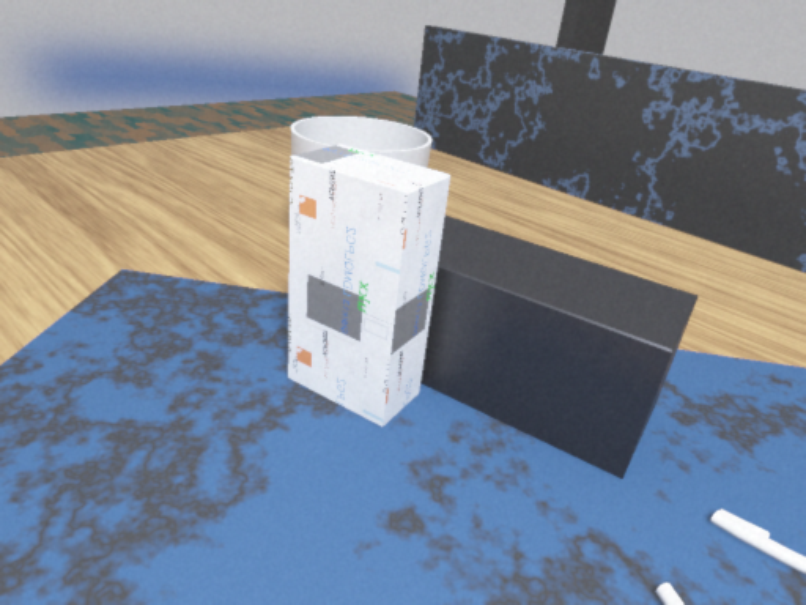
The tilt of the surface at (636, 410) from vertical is 0 degrees.
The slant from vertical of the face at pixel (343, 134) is 3 degrees.
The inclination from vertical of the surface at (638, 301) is 90 degrees.
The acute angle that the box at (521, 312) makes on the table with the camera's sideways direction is 33 degrees.
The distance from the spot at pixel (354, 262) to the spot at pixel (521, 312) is 75 millimeters.
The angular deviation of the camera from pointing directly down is 61 degrees.
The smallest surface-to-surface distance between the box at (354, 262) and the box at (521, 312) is 8 millimeters.
